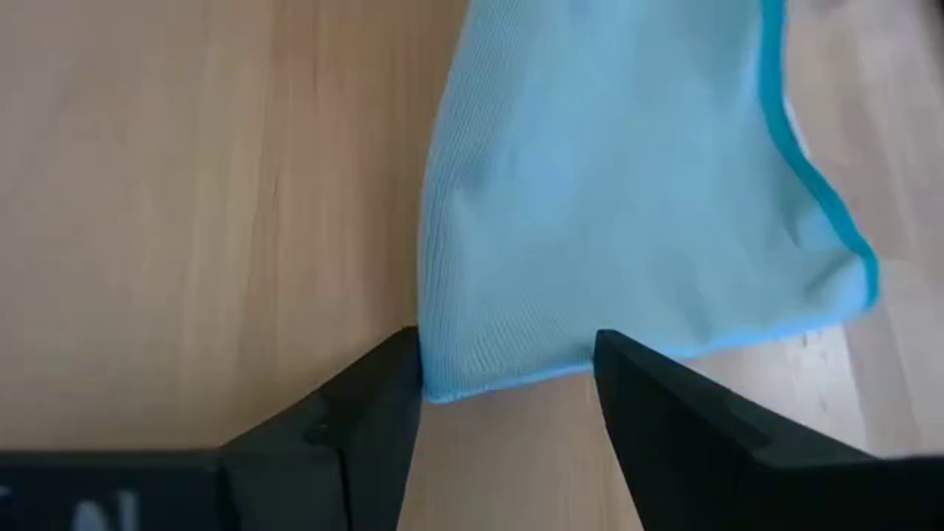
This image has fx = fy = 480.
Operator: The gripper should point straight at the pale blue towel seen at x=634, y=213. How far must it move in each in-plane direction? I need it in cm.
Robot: right: 4.1 centimeters, up: 1.7 centimeters
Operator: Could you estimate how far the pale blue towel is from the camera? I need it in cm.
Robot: about 15.3 centimeters
